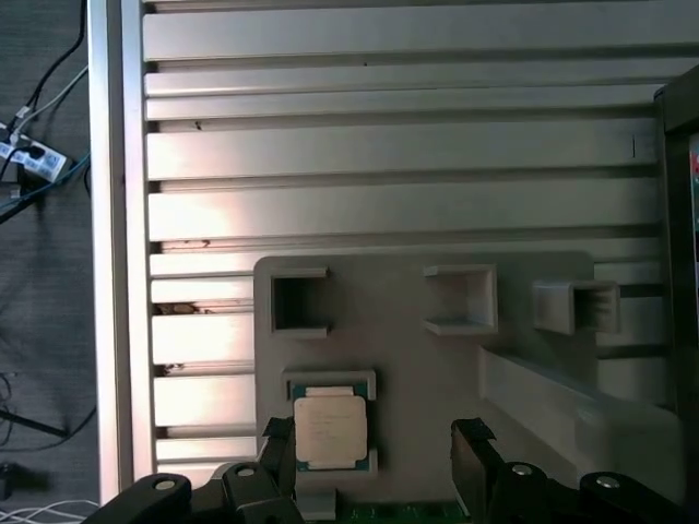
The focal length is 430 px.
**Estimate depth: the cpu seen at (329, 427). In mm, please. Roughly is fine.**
255 mm

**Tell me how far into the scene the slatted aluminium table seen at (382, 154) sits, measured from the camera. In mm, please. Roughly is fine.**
282 mm

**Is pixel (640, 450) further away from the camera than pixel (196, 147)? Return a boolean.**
false

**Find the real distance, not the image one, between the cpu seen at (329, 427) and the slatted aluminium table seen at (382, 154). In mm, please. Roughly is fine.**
174 mm

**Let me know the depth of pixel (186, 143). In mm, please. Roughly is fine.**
280 mm

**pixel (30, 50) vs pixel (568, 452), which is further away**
pixel (30, 50)

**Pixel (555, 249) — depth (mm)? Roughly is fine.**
282 mm

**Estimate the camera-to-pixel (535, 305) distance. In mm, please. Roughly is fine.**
271 mm

